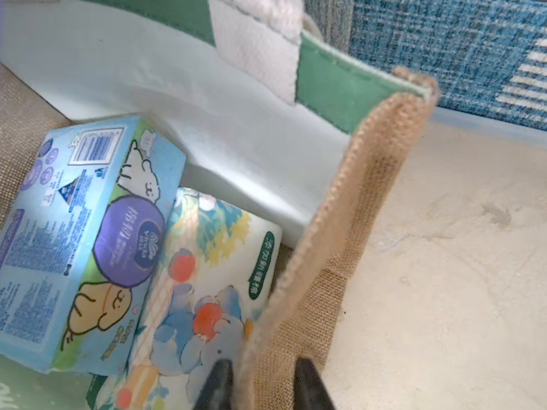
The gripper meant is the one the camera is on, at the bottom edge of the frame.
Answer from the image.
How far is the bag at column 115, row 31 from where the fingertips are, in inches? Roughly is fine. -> The fingertips are 6 in from the bag at column 115, row 31.
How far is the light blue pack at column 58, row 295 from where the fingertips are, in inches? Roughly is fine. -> The fingertips are 6 in from the light blue pack at column 58, row 295.
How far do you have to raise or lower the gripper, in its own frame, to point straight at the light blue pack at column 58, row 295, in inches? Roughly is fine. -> The up/down offset of the light blue pack at column 58, row 295 from the tool axis, in the tool frame, is 2 in down.
